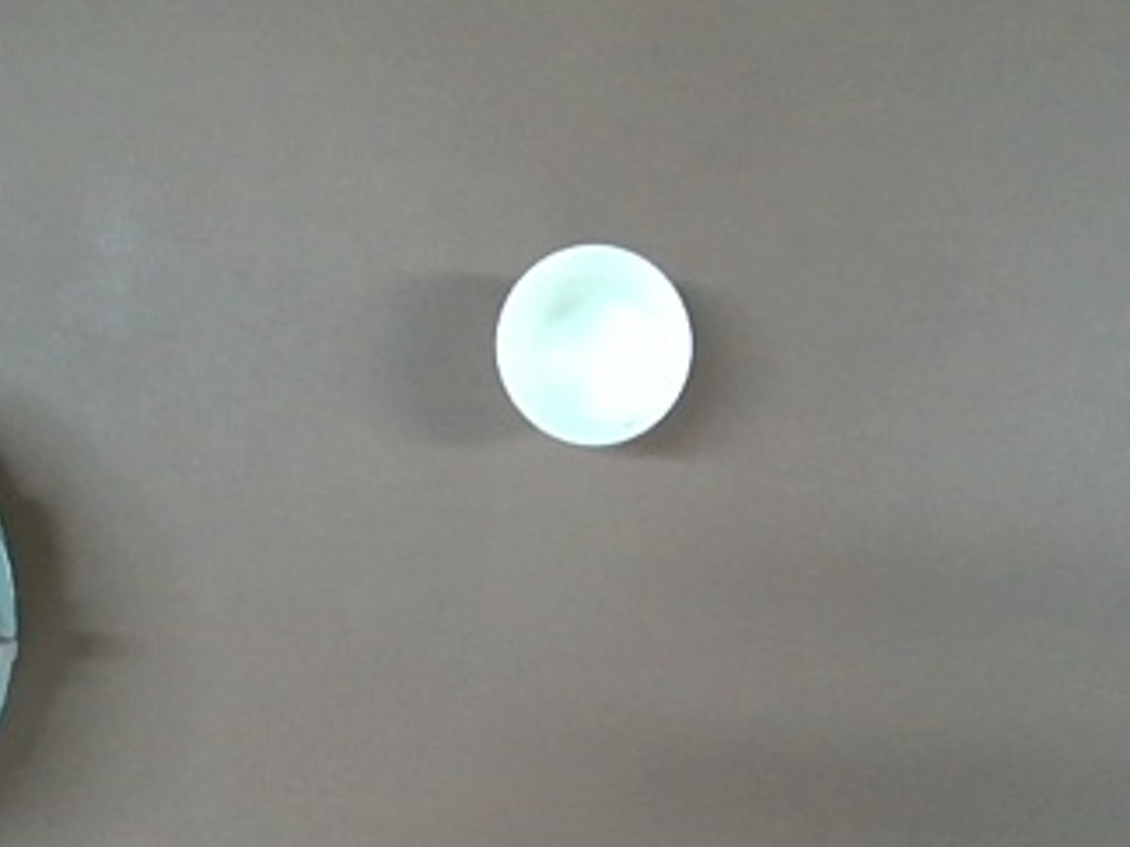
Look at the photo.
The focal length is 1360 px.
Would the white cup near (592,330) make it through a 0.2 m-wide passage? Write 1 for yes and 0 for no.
1
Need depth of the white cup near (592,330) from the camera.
Estimated at 0.555 m.
